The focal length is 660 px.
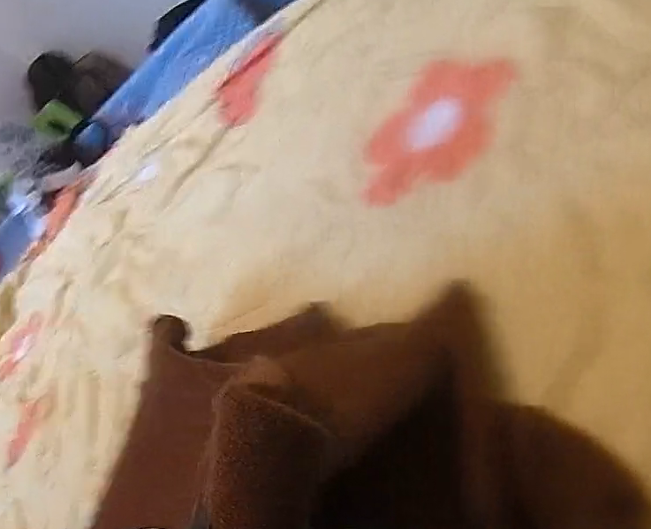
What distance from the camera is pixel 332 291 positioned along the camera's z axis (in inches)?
12.26

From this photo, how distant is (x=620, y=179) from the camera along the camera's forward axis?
21.6 cm

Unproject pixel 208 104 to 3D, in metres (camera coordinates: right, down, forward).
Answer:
(-0.119, -0.169, 0.670)

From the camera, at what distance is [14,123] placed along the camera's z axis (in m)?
2.773

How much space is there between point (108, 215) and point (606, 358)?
2.066 ft

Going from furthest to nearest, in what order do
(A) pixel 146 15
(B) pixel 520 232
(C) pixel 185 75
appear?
1. (A) pixel 146 15
2. (C) pixel 185 75
3. (B) pixel 520 232

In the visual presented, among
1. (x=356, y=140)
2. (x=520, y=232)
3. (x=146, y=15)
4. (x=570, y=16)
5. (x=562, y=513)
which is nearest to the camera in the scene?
(x=562, y=513)

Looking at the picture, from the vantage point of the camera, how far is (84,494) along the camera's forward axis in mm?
390

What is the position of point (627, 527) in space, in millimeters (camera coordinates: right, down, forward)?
(80, 64, 147)

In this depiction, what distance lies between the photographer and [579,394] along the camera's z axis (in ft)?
0.588

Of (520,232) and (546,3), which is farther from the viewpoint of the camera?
(546,3)

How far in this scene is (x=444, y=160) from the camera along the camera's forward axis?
0.305 m

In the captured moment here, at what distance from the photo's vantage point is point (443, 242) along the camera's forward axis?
27.3 cm

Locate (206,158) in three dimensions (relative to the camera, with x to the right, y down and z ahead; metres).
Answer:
(-0.104, -0.095, 0.575)

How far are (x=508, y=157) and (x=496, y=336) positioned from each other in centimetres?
8.8

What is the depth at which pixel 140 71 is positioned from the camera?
107.7 cm

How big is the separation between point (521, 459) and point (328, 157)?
0.875ft

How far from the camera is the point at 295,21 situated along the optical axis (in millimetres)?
620

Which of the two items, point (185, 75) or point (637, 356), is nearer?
point (637, 356)

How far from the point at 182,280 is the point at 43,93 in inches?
108.94

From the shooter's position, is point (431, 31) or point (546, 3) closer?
point (546, 3)

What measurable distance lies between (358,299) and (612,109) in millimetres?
138

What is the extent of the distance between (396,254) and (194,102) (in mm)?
496
